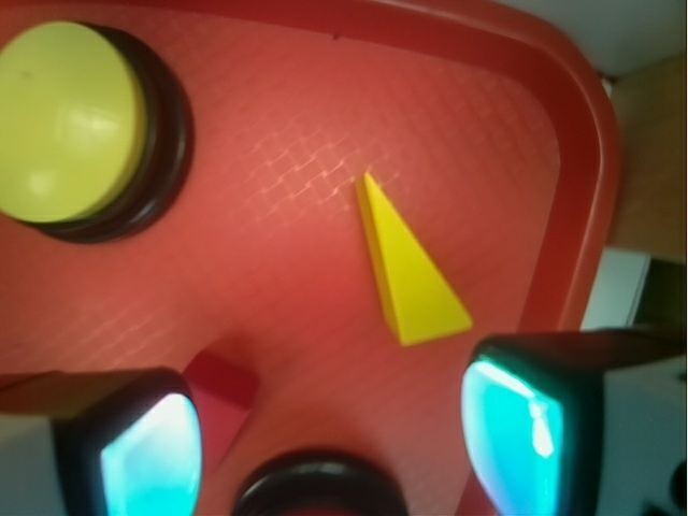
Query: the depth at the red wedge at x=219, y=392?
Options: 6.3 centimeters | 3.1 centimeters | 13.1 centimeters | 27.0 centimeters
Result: 13.1 centimeters
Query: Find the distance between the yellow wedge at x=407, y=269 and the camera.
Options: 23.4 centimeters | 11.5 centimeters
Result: 11.5 centimeters
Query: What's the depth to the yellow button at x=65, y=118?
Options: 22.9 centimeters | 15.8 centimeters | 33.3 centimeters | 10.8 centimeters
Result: 10.8 centimeters
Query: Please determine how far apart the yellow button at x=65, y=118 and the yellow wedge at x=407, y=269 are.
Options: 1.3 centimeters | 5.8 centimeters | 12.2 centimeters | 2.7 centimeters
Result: 12.2 centimeters
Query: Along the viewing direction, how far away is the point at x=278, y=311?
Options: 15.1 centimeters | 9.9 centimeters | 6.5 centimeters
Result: 15.1 centimeters
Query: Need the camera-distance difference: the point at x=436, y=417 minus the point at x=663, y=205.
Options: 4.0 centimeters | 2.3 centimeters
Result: 4.0 centimeters
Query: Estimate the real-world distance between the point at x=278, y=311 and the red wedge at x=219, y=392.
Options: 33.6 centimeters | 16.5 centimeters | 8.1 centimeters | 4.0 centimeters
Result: 4.0 centimeters
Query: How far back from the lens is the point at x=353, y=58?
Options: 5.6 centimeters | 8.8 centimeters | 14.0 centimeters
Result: 14.0 centimeters
